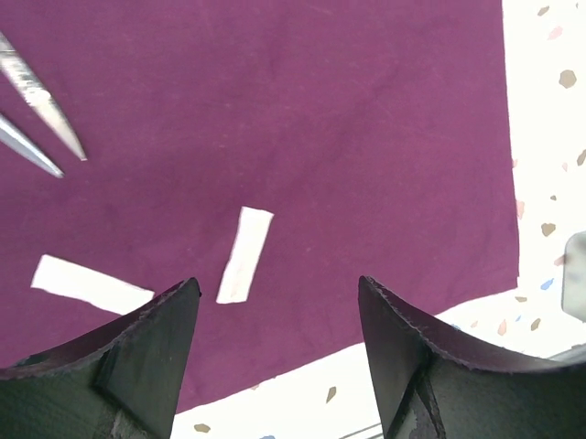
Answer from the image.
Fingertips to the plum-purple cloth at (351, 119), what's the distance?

0.147 meters

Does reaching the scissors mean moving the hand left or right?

Left

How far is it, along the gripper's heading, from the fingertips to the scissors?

0.113 meters

